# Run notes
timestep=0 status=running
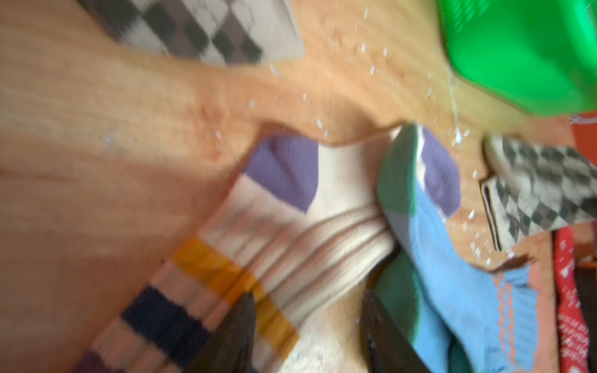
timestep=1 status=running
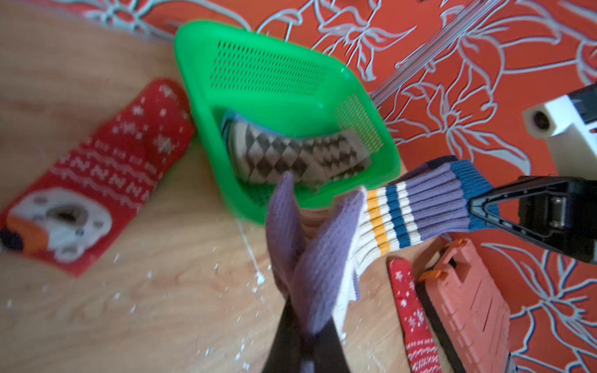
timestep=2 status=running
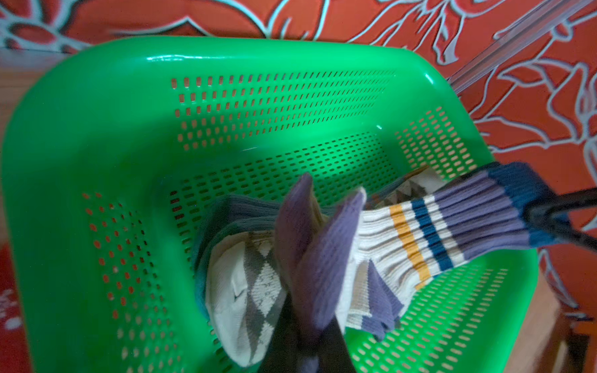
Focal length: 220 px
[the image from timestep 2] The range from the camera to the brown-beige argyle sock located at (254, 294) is 16.0 cm.
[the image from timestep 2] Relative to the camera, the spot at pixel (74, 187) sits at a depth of 11.5 cm.
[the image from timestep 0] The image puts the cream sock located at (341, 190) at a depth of 13.4 cm.
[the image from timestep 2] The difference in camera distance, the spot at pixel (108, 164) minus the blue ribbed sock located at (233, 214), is -5.2 cm.
